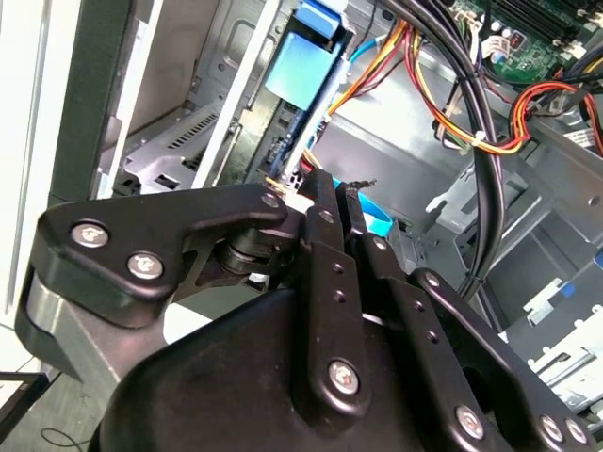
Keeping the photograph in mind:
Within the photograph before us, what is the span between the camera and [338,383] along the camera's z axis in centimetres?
6.2

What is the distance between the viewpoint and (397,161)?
33.7cm

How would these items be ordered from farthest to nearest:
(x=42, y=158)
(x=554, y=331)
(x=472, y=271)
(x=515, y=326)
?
(x=42, y=158) > (x=472, y=271) > (x=515, y=326) > (x=554, y=331)

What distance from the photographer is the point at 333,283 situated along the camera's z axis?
8.6 centimetres

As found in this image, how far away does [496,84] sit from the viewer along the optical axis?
0.277 m

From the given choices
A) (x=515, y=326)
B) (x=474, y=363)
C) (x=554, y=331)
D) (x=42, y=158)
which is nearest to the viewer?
(x=474, y=363)

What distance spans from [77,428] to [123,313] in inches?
115.31

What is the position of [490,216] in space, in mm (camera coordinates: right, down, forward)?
(115, -5, 225)

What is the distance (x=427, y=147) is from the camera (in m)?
0.328

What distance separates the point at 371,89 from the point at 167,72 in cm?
16.3

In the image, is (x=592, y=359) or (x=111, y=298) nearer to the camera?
(x=111, y=298)

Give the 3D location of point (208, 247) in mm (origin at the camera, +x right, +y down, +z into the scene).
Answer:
(-24, 6, 97)

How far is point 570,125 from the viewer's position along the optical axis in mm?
292

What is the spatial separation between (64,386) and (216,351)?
8.709ft

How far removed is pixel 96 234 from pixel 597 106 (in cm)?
35.7

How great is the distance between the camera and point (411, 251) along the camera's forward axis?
1.086ft

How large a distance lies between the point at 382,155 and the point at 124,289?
0.981 feet

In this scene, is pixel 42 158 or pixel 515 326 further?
pixel 42 158

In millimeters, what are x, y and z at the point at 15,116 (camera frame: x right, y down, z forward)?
(-281, -106, 364)

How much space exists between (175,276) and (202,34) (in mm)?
267

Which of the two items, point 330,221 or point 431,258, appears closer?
point 330,221

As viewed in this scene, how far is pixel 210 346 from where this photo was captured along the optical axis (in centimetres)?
6.6

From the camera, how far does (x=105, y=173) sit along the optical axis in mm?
186
